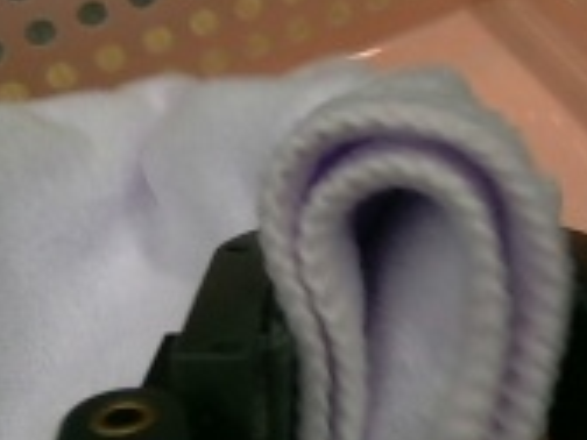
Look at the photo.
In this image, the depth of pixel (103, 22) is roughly 8.7 inches.
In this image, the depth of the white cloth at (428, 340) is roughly 3.1 inches.
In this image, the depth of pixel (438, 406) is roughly 3.0 inches.
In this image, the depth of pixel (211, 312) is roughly 3.1 inches.
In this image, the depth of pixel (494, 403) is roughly 3.0 inches.
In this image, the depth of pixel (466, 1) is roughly 10.6 inches.
